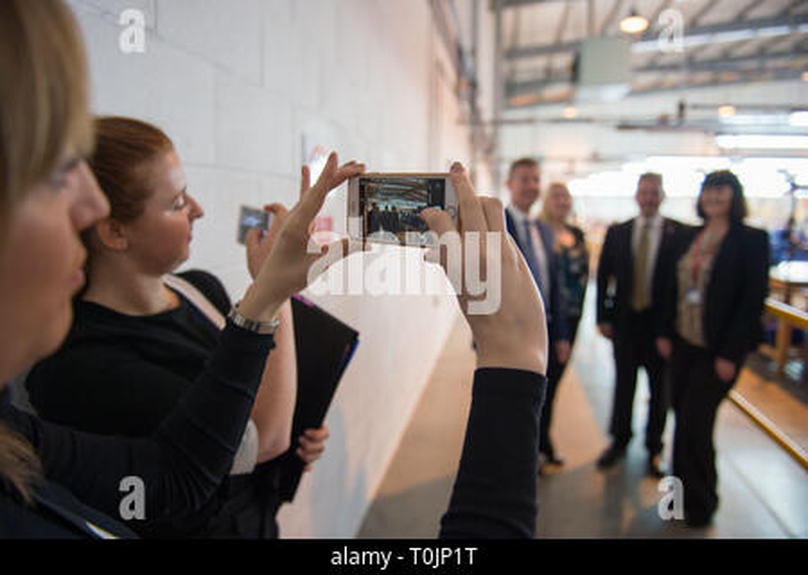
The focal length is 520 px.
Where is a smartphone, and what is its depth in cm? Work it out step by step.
Location: (397, 207)
Endpoints: (349, 214), (456, 198)
Size in pixels = √((456 − 349)² + (214 − 198)²) = 108 px
Actual size ≈ 15.4 cm
Distance = focal length × actual size / size in pixels = 520 × 15.4 / 108 = 74.1 cm
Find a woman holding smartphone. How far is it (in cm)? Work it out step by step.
Location: (164, 333)
Endpoints: (96, 121), (232, 534)
Size in pixels = √((232 − 96)² + (534 − 121)²) = 435 px
Actual size ≈ 66.9 cm
Distance = focal length × actual size / size in pixels = 520 × 66.9 / 435 = 80.0 cm
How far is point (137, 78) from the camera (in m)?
0.90
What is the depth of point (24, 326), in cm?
47.5
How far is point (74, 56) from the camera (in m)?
0.46
